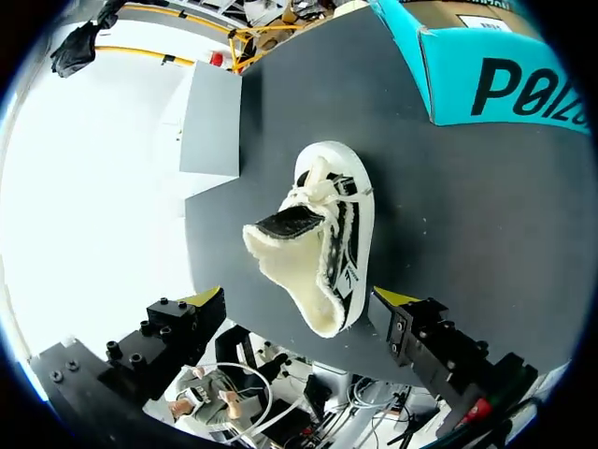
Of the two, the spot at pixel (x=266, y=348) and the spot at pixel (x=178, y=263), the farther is the spot at pixel (x=266, y=348).
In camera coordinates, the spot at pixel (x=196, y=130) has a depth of 327 mm.
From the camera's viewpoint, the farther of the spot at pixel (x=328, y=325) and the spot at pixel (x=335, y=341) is the spot at pixel (x=335, y=341).
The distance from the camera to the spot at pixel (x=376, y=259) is 240 mm.
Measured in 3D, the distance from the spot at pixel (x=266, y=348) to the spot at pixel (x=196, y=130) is 1888 mm.
